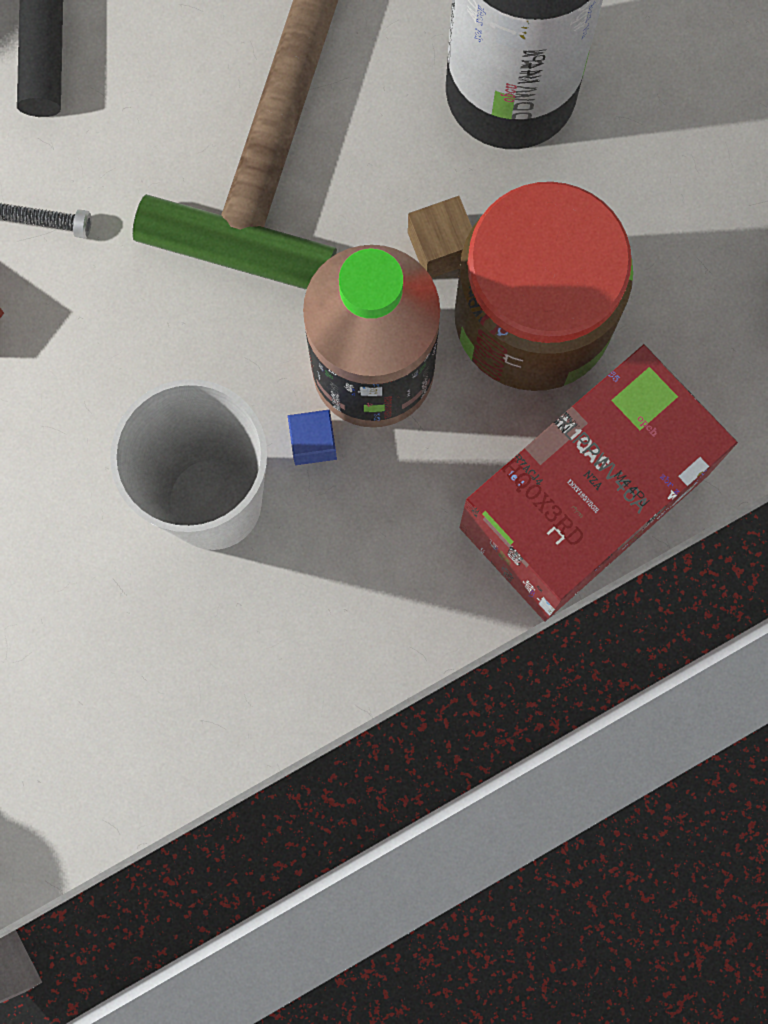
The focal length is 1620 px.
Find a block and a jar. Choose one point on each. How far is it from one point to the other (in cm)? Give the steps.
Block: at (312, 437), depth ≈ 86.6 cm
Jar: at (542, 285), depth ≈ 80.6 cm
Difference in the image plane ≈ 13.8 cm
Depth difference = 86.6 - 80.6 = 6.0 cm
Straight-line distance = √(difference in the image plane² + depth difference²) = √(13.8² + 6.0²) = 15.0 cm
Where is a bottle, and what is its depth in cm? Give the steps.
Location: (372, 334)
Opposite edges: (306, 336), (437, 336)
Size in the image = 437 - 306 = 131 px
True size ≈ 6.4 cm
Depth = focal length · true size / size in the image = 1620 · 6.4 / 131 = 79.1 cm
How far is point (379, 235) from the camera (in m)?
0.913
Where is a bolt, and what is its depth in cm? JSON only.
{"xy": [49, 218], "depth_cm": 90.3}
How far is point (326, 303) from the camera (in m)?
0.780
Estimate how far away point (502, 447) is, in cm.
88.9
